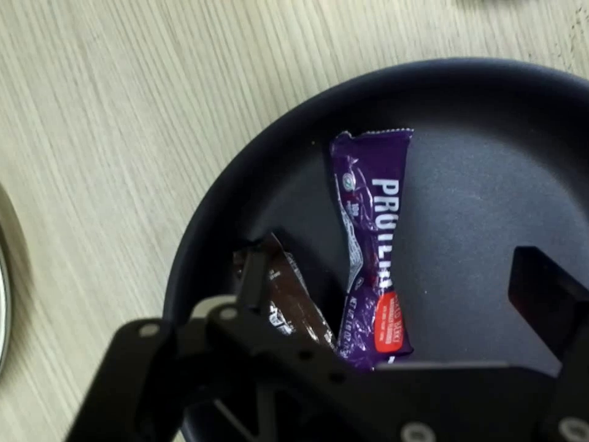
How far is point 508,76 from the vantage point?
0.615 feet

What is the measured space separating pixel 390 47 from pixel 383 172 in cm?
7.1

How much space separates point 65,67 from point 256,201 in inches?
5.26

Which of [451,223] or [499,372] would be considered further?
[451,223]

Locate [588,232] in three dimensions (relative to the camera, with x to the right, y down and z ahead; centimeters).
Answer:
(16.7, 0.6, 25.0)

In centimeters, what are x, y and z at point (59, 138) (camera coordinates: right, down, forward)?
(-14.0, -4.9, 26.9)

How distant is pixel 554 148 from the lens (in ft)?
0.777

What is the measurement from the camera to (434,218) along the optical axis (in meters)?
0.260

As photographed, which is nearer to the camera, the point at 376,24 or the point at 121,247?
the point at 376,24

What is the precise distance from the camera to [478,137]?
245 mm

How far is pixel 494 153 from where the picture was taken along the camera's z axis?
0.811 ft

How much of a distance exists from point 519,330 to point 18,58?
0.336 metres

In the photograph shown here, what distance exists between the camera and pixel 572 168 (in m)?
0.240

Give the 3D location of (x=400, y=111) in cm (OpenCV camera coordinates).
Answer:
(5.7, -5.9, 23.9)

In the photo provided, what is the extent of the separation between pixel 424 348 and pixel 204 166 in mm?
175

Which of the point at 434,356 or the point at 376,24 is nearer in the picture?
the point at 376,24

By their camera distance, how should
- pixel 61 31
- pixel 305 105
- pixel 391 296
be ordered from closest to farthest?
pixel 305 105 < pixel 391 296 < pixel 61 31

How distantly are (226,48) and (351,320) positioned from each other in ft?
0.543

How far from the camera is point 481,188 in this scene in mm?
253

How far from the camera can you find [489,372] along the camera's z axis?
0.300ft

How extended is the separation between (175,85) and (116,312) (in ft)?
0.485

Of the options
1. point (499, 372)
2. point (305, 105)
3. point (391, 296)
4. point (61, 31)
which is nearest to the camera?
point (499, 372)

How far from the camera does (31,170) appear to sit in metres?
0.275
